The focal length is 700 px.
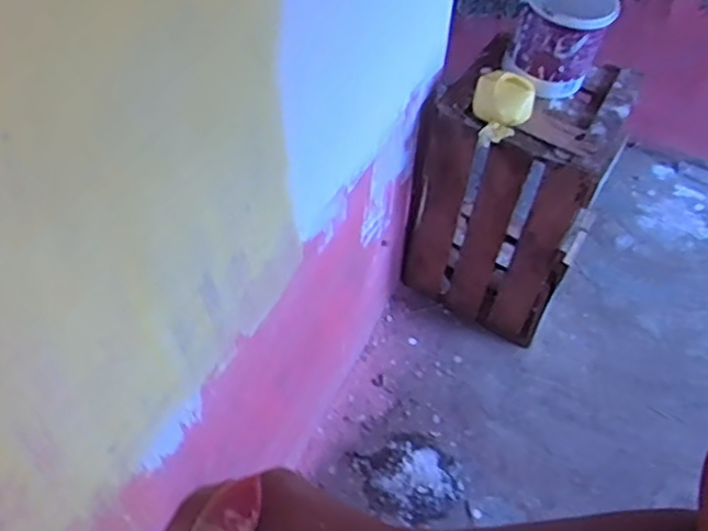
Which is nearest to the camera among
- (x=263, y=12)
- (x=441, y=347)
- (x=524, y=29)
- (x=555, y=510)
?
(x=263, y=12)

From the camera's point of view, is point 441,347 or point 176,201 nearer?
point 176,201

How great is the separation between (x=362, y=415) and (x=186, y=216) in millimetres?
926

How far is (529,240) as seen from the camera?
4.883 feet

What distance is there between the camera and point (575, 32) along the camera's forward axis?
1.254 meters

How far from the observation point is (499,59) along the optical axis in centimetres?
137.2

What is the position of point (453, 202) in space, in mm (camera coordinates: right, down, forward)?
(218, -138, 1548)

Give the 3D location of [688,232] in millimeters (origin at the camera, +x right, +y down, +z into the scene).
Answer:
(924, -92, 1980)

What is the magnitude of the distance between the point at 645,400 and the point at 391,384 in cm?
59.6

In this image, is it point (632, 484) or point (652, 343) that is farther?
point (652, 343)

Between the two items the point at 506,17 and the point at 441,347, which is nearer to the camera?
the point at 441,347

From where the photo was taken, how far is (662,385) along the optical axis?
168.4 cm

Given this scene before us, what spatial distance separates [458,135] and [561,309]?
2.090 feet

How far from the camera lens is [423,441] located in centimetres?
152.9

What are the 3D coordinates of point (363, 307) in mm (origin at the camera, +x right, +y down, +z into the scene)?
(21, 93, 1551)

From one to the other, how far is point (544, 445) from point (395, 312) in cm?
44.6

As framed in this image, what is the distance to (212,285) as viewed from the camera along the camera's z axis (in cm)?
82.0

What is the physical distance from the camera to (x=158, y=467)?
2.870 ft

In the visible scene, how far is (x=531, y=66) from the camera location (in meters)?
1.346

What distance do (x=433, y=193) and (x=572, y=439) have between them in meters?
0.627

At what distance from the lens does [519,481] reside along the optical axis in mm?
1499

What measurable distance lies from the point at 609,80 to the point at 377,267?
0.600 m

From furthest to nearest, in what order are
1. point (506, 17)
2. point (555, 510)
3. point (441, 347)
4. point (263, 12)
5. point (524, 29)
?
point (506, 17)
point (441, 347)
point (555, 510)
point (524, 29)
point (263, 12)
